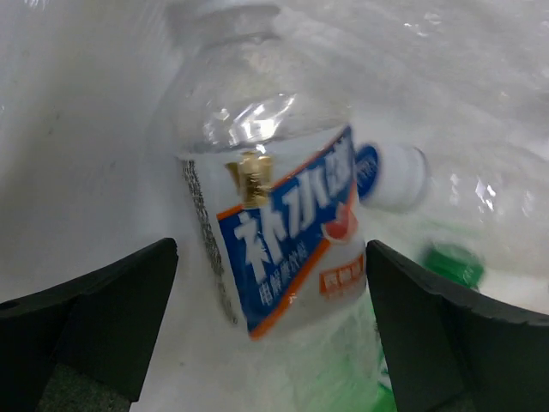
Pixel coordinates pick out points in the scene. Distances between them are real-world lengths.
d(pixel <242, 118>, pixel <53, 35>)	8.0 centimeters
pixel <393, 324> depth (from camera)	10.9 centimeters
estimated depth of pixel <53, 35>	13.1 centimeters
